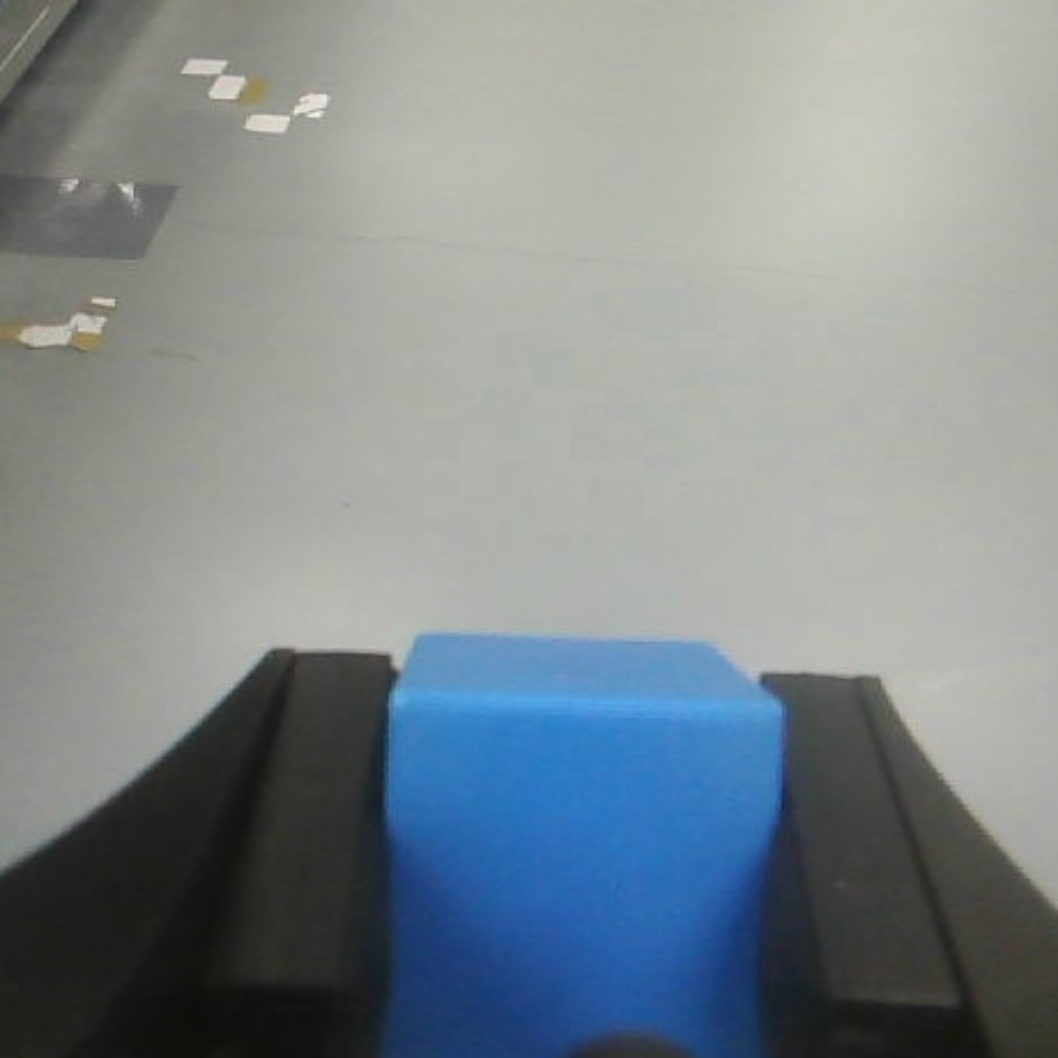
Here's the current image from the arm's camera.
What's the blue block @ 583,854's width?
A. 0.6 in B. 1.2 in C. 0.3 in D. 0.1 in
B.

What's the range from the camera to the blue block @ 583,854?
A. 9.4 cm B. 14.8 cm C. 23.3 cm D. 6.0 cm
A.

